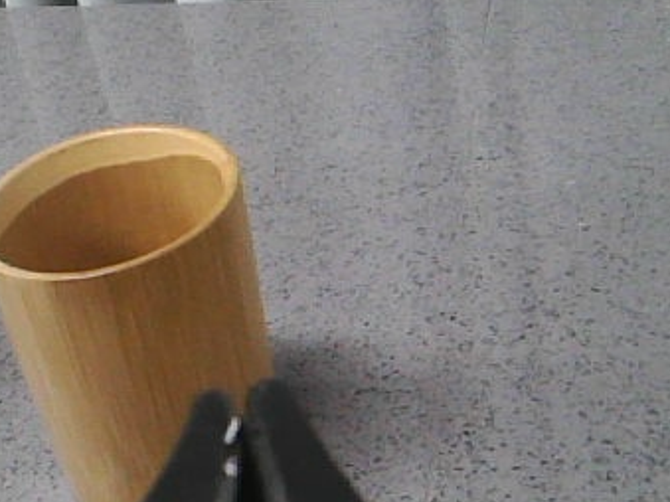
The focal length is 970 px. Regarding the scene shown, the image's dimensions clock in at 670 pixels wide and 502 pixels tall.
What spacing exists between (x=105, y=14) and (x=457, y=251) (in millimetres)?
387

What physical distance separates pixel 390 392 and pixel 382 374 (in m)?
0.010

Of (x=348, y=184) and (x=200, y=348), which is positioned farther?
(x=348, y=184)

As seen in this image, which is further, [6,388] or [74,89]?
[74,89]

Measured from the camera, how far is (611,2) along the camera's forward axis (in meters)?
0.639

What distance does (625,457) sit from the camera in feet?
1.180

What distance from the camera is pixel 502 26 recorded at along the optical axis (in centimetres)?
63.0

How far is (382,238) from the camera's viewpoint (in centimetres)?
47.0

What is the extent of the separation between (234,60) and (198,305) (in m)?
0.384

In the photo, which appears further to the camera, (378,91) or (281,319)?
(378,91)

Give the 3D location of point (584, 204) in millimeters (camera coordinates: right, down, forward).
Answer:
(117, -23, 477)

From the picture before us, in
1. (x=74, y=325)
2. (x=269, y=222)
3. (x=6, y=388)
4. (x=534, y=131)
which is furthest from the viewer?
(x=534, y=131)

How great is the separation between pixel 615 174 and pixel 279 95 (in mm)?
204

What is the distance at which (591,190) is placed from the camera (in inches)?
19.10

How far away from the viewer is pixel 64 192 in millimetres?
320

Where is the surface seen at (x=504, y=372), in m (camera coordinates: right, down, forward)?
(0.066, 0.047, 0.396)

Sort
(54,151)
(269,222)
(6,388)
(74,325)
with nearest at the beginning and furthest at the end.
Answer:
(74,325) → (54,151) → (6,388) → (269,222)

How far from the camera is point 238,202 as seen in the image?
0.288m

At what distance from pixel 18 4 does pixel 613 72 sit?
0.457 metres

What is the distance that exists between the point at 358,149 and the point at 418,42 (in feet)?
0.412

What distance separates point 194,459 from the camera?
0.093 m

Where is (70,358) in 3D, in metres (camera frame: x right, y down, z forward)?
(-0.076, 0.031, 0.276)

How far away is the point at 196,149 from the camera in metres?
0.312
